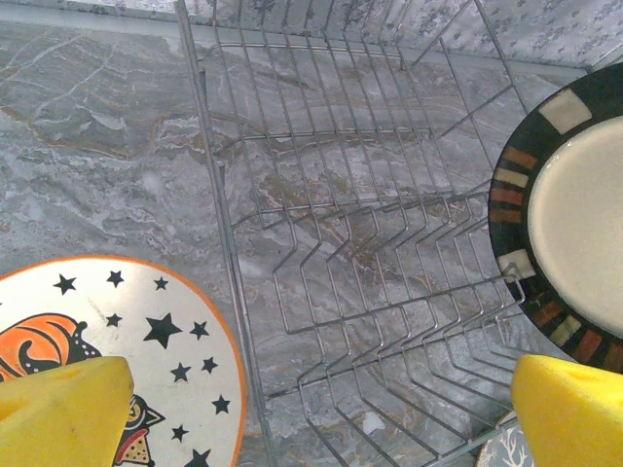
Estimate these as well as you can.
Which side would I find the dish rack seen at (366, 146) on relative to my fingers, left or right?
Pretty sure it's right.
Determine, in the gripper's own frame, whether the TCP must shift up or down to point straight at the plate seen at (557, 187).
Go down.
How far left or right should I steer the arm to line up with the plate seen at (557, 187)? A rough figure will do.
I'd say 7 inches to the right.
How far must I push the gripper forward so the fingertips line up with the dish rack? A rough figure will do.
That'd be 15 inches.
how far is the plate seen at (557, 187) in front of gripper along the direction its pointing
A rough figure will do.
Something like 9 inches.
